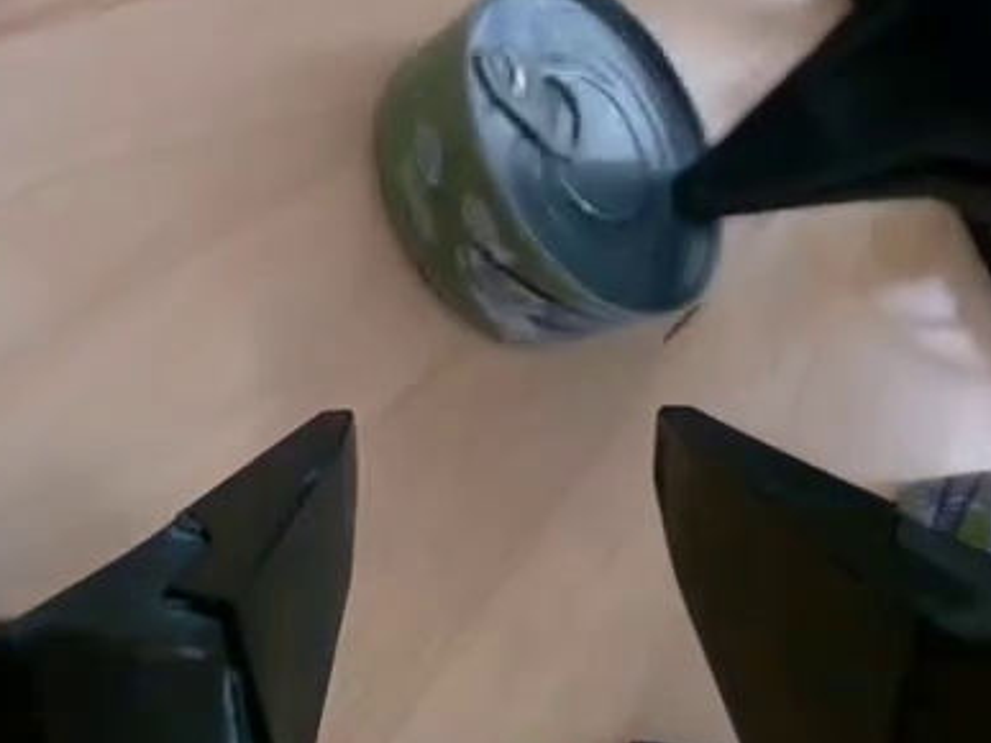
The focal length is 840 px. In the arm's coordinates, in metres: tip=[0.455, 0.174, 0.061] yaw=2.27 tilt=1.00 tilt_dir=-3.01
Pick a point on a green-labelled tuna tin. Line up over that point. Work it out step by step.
Green-labelled tuna tin: at (539, 124)
Going straight down, the gripper lands at: (276, 513)
Error right in the picture ≈ 0.038 m
Error up in the picture ≈ 0.083 m
Picture right, in the arm's axes = (cos(yaw), sin(yaw)) = (cos(2.27), sin(2.27)) = (-0.644, 0.765)
Picture up, in the arm's axes = (-sin(yaw), cos(yaw)) = (-0.765, -0.644)
Move = error right * picture right + error up * picture up = 0.038 * (-0.644, 0.765) + 0.083 * (-0.765, -0.644) = (-0.088, -0.024) m
New position = tip + move = (0.455, 0.174) + (-0.088, -0.024) = (0.367, 0.150) m
Length of the move = sqrt((-0.088)^2 + (-0.024)^2) = 0.091 m
Lined up already (within 0.02 m)? 0.091 >= 0.02, so no
